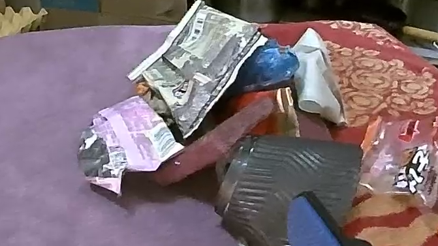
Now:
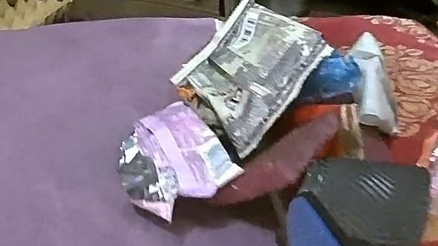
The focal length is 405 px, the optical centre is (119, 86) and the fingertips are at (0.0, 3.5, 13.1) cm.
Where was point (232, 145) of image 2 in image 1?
[178, 130]
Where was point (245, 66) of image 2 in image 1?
[191, 60]
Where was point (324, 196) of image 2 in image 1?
[256, 166]
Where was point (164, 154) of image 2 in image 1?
[115, 136]
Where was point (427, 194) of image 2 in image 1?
[357, 167]
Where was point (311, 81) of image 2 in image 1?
[250, 69]
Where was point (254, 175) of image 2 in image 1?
[192, 151]
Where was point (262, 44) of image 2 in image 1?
[207, 39]
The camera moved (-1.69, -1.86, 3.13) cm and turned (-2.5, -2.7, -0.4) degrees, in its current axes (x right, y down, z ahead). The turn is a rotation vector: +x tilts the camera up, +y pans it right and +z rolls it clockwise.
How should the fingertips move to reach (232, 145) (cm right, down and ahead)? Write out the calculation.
Match in image 1: (178, 130)
Lens distortion: too large to triangulate
Depth ≈ 27.0 cm
Right of the camera ≈ 7.8 cm
Down from the camera ≈ 4.1 cm
Offset = (right, down, depth) - fingertips = (7.8, 4.1, 27.0) - (0.0, 3.5, 13.1) = (7.8, 0.6, 13.9) cm
Between the fingers? no
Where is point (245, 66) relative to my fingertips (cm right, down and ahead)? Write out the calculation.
Match in image 1: (191, 60)
Lens distortion: too large to triangulate
Depth ≈ 26.9 cm
Right of the camera ≈ 8.7 cm
Down from the camera ≈ -1.3 cm
Offset = (right, down, depth) - fingertips = (8.7, -1.3, 26.9) - (0.0, 3.5, 13.1) = (8.7, -4.8, 13.8) cm
Between the fingers? no
